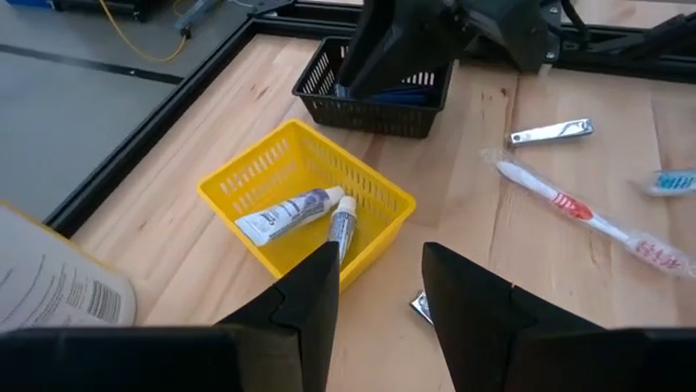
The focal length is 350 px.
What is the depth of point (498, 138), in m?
0.37
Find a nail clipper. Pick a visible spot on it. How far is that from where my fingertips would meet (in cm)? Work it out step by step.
Where the fingertips would meet: pixel (383, 261), depth: about 11.0 cm
Nail clipper: pixel (551, 133), depth: about 35.2 cm
Ahead = object depth - fingertip depth = 35.2 - 11.0 = 24.2 cm
Right of the fingertips: about 19.2 cm
Down from the fingertips: about -8.5 cm
Distance = sqrt(ahead^2 + right^2 + down^2) = sqrt(24.2^2 + 19.2^2 + (-8.5)^2) = 32.0 cm
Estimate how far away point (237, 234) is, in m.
0.26
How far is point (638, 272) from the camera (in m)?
0.27
